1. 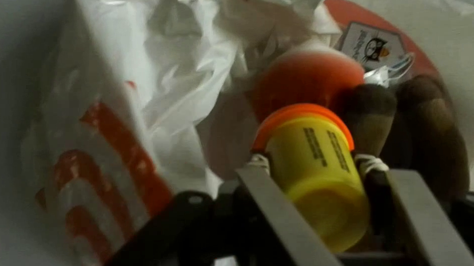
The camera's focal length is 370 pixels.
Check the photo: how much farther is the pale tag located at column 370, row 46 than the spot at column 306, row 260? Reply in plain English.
From the viewpoint, the pale tag located at column 370, row 46 is farther than the spot at column 306, row 260 by approximately 18.9cm.
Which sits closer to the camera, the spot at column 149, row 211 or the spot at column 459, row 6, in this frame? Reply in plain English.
Looking at the spot at column 149, row 211 and the spot at column 459, row 6, what sits nearer the lens is the spot at column 149, row 211.
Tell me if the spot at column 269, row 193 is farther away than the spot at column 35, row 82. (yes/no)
no
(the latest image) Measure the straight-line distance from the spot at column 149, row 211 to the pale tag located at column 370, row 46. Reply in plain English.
distance from the spot at column 149, row 211 to the pale tag located at column 370, row 46 is roughly 19.6cm
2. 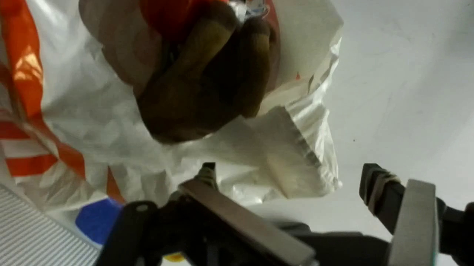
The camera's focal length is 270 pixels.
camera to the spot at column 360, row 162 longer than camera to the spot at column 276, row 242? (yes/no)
yes
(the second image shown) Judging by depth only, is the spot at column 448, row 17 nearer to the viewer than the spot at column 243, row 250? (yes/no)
no
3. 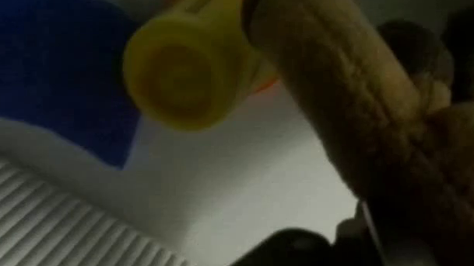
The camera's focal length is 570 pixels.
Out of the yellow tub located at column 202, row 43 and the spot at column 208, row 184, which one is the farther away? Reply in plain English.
Of the yellow tub located at column 202, row 43 and the spot at column 208, row 184, the camera is farther from the spot at column 208, row 184.
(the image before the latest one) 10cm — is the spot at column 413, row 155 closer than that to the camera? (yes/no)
no
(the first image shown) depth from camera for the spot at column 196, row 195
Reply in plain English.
The distance between the camera and the spot at column 196, row 195 comes out to 11.6cm.
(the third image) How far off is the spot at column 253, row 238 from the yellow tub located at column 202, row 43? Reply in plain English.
In the real scene, the yellow tub located at column 202, row 43 and the spot at column 253, row 238 are separated by 12.7cm, point to point.
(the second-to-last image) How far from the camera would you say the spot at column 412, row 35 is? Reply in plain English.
The camera sees the spot at column 412, row 35 at a depth of 29.4cm.
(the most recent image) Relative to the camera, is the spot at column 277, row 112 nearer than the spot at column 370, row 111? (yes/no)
no
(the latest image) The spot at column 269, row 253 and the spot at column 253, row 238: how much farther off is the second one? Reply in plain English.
Relative to the camera, the spot at column 253, row 238 is deeper than the spot at column 269, row 253 by 16.1cm.
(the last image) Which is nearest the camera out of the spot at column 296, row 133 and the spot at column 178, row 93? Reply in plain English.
Comparing the spot at column 296, row 133 and the spot at column 178, row 93, the smaller distance from the camera belongs to the spot at column 178, row 93.
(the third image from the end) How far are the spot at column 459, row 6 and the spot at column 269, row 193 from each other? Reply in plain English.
A string stretched from the spot at column 459, row 6 to the spot at column 269, row 193 would measure 23.6cm.
